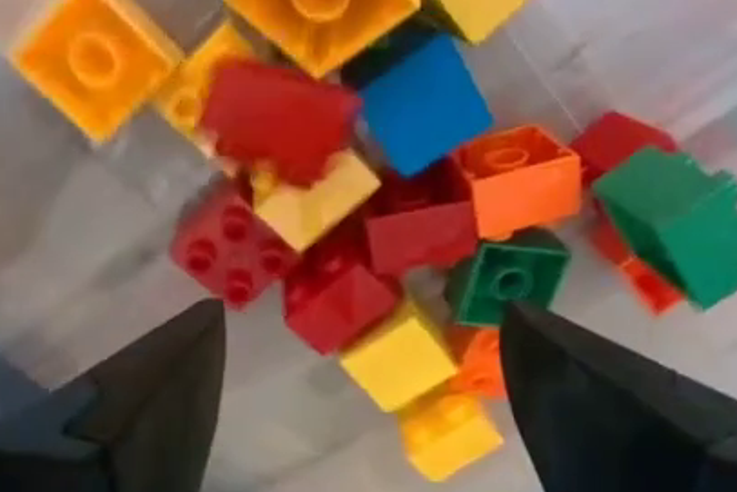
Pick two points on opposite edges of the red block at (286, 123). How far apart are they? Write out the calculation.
Real size: about 3.8 cm
Edge pixels: (205, 97), (348, 144)
Size in the image = sqrt((348 - 205)^2 + (144 - 97)^2) = 151 px
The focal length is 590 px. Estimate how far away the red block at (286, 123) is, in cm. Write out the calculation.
Distance = focal length * real size / size in the image = 590 * 3.8 / 151 = 14.8 cm
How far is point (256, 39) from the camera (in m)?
0.16
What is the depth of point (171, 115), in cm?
16.3
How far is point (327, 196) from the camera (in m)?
0.17
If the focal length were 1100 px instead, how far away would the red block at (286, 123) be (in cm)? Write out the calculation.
Distance = focal length * real size / size in the image = 1100 * 3.8 / 151 = 27.7 cm
